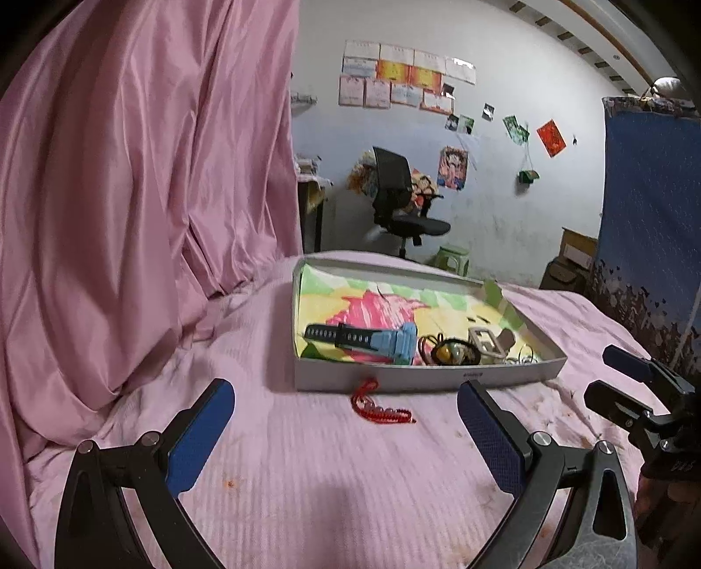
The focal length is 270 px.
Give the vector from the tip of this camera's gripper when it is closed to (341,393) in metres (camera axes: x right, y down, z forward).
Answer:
(-0.004, 0.038, 0.084)

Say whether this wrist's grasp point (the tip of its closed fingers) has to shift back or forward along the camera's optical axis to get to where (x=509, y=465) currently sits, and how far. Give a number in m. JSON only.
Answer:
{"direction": "back", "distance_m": 0.071}

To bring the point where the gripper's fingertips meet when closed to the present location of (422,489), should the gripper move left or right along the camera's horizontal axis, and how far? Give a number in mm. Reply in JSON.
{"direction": "right", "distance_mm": 46}

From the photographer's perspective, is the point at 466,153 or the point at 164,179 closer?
the point at 164,179

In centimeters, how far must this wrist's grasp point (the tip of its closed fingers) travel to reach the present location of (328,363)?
7.1

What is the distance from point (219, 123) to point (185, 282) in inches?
25.56

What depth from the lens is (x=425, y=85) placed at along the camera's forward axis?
1581 mm

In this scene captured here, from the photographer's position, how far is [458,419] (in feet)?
0.638

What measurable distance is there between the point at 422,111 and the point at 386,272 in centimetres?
202.6

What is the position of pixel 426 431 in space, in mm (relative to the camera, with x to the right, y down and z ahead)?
(60, 95, 180)

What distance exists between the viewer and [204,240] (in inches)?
25.39

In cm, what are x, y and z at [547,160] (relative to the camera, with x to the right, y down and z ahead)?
(193.1, -138.6, 175.9)

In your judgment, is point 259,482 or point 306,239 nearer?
point 259,482

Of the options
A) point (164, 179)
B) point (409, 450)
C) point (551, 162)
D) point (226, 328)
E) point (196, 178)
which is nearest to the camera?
point (409, 450)

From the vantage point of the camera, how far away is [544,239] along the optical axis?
2.099 metres

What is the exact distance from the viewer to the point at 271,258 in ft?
2.691

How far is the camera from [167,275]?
31.0 centimetres

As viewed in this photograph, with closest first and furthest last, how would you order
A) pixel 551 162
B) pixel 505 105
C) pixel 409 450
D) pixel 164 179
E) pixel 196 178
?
pixel 409 450
pixel 164 179
pixel 196 178
pixel 505 105
pixel 551 162

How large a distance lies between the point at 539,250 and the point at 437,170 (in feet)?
4.388

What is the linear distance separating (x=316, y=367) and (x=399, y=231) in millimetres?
1664

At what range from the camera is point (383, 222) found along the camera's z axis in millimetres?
1719

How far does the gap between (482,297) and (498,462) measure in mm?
447

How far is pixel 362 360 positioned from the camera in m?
0.241

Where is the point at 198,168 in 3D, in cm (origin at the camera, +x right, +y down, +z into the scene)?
(-44.0, -40.8, 64.2)

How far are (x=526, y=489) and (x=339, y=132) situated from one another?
223.0cm

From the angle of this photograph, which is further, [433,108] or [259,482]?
[433,108]

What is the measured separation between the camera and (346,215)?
2.077 m
